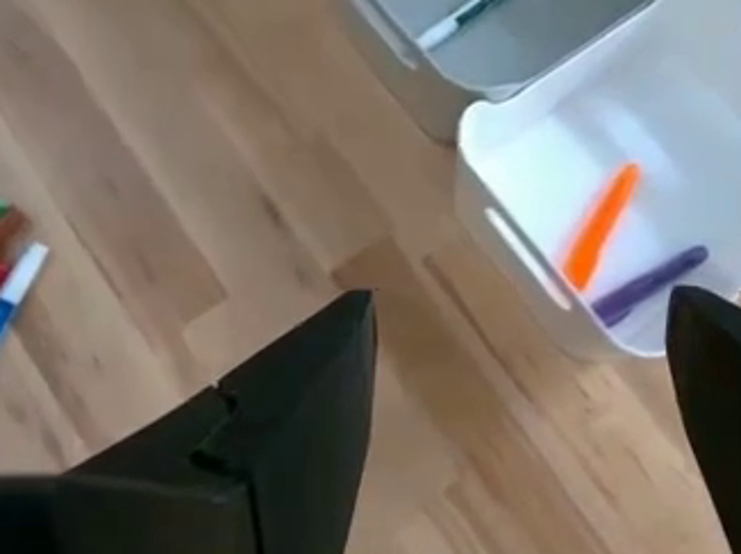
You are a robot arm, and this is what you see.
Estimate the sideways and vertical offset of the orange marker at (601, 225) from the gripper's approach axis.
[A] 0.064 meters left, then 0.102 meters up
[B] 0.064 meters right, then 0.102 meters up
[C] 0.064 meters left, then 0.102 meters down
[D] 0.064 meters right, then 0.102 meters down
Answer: D
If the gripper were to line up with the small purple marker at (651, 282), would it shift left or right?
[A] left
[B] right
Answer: B
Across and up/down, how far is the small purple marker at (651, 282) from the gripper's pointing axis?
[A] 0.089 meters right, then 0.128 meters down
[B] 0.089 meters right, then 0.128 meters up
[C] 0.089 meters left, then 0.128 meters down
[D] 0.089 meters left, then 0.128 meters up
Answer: A
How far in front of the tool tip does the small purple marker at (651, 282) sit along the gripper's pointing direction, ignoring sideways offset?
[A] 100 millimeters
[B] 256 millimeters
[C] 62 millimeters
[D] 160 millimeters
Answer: B
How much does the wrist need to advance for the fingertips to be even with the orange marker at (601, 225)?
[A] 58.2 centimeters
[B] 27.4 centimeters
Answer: B
